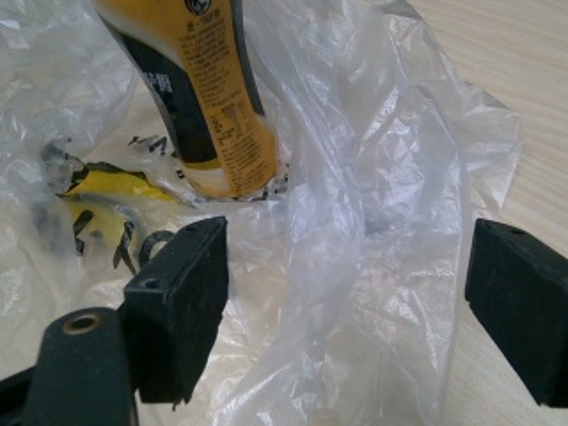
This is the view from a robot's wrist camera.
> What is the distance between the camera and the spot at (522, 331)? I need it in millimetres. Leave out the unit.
76
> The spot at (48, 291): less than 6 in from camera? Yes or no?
No
